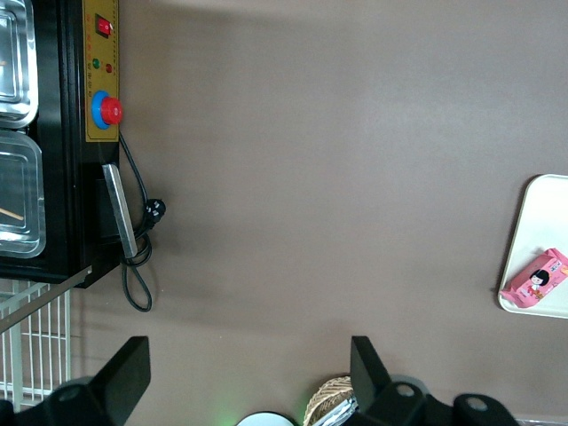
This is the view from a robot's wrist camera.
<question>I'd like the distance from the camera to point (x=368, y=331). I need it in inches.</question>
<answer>Approximately 26.5in.</answer>
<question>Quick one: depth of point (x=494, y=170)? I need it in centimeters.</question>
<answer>Approximately 58.3cm.</answer>
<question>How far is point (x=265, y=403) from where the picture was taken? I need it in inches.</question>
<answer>Approximately 27.5in.</answer>
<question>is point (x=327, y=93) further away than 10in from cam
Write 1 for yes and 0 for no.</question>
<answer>1</answer>
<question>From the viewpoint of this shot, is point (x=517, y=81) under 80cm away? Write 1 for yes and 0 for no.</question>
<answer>1</answer>
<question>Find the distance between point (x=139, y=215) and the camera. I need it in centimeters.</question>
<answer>Approximately 62.1cm.</answer>
